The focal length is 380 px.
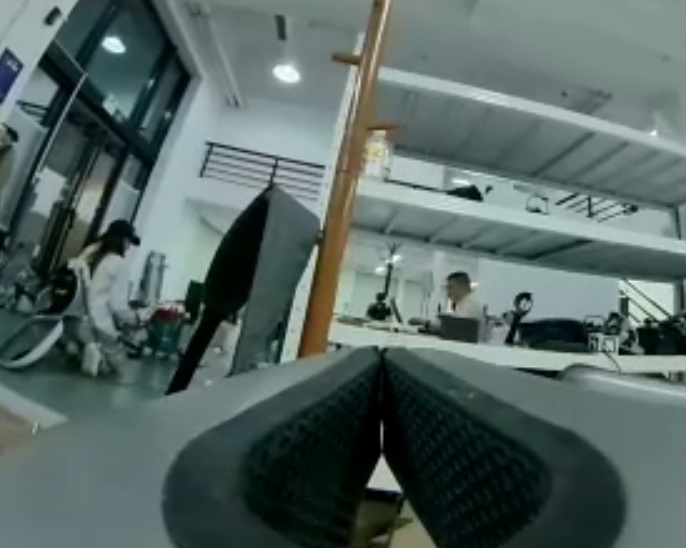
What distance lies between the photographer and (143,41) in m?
4.757

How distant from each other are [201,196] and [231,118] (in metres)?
1.712

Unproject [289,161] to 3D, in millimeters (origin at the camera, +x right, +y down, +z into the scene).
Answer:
(-1055, -2108, 6952)

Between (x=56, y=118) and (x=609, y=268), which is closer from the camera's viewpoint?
(x=609, y=268)

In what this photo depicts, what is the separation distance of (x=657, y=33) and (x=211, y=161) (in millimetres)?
7028

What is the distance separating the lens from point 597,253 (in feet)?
4.431

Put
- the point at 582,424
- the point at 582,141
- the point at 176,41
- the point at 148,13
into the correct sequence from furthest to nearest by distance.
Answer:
1. the point at 176,41
2. the point at 148,13
3. the point at 582,141
4. the point at 582,424

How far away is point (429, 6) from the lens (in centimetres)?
175.3

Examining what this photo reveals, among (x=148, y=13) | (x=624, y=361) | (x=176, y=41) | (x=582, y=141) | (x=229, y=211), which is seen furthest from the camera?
(x=229, y=211)

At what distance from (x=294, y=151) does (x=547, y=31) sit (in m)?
5.715

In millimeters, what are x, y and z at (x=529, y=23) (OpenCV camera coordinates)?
(1146, -1479, 1782)

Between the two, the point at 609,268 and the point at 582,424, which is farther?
the point at 609,268

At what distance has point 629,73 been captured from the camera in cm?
190.7

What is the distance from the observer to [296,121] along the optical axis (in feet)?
23.175

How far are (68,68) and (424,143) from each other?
4.520 meters

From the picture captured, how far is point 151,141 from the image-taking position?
594.1 cm

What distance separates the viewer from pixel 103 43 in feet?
13.020

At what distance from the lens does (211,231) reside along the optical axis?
275.42 inches

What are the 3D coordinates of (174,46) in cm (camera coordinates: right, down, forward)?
(-305.8, -376.7, 549.1)

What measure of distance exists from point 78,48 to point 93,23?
39.4 centimetres

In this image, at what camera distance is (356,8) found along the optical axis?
1.781 m

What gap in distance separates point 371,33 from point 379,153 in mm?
641

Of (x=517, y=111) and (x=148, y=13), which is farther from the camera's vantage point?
(x=148, y=13)
